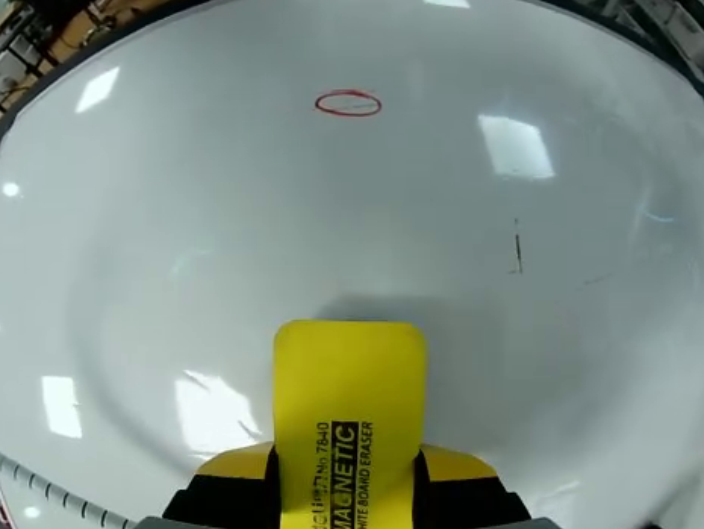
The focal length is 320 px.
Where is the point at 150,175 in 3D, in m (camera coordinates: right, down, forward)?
(-0.106, -0.052, 0.142)

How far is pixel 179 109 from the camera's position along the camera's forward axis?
15.2cm

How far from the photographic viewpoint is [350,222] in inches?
5.23

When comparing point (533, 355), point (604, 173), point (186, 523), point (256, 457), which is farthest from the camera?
point (604, 173)

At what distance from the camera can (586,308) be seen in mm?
123

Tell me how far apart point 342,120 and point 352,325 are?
10.2 centimetres

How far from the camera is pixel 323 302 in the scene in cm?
12.6

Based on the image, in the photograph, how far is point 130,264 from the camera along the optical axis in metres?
0.13

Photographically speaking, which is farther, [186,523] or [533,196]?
[533,196]

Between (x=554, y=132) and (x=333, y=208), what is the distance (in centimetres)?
13.4

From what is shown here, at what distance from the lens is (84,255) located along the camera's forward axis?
134 mm

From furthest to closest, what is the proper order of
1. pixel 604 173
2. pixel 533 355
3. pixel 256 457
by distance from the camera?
pixel 604 173
pixel 533 355
pixel 256 457

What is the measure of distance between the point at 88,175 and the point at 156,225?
82 millimetres

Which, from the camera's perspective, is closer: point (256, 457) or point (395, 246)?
point (256, 457)

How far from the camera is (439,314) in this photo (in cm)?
12.4

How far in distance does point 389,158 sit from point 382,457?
0.12 meters

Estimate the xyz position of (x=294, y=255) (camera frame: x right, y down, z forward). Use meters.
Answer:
(-0.024, -0.004, 0.130)

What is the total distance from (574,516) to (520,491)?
0.05m

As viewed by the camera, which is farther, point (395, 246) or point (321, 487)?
point (395, 246)

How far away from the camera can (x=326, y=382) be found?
0.291ft

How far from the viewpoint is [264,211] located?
135 mm

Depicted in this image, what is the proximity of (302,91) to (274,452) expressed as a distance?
0.534 ft

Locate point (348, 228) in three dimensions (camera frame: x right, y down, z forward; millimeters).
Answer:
(-1, -15, 132)
